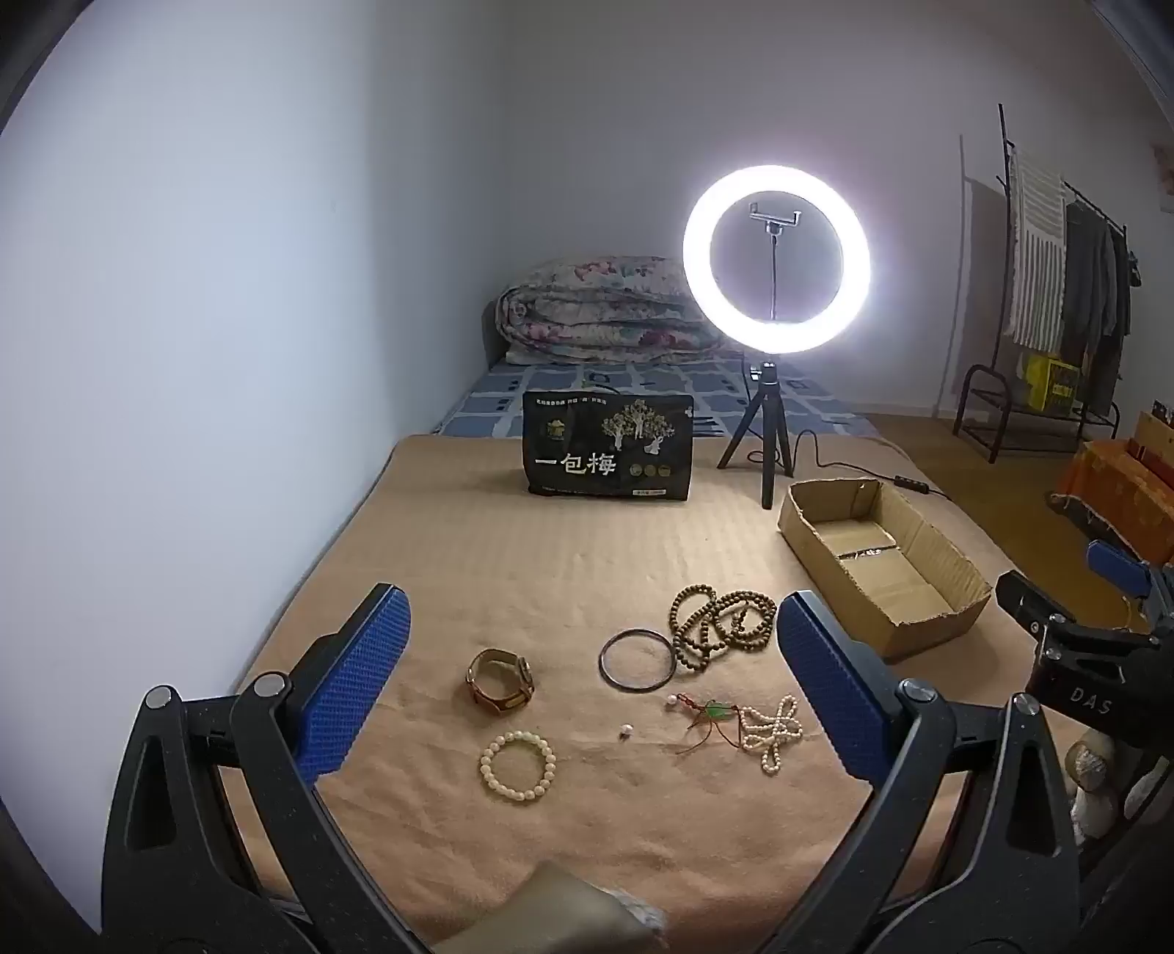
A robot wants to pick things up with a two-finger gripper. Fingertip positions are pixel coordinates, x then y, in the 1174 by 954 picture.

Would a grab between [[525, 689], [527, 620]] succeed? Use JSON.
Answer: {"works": false, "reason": "finger_hits_object"}

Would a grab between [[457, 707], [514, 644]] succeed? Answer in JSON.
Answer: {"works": true}

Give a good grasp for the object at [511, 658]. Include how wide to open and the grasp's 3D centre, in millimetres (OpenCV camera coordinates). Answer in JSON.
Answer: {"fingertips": [[456, 691], [544, 674]], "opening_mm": 79, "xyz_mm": [-75, 188, 349]}

